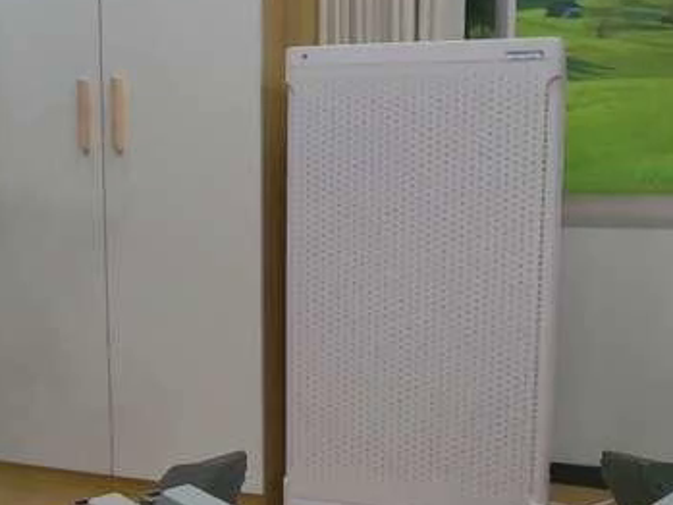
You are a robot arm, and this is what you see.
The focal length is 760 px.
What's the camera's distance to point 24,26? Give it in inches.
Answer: 71.2 inches
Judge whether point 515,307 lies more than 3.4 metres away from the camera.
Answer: no
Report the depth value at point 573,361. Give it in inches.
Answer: 75.4 inches
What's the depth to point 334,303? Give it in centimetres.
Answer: 156.6 centimetres
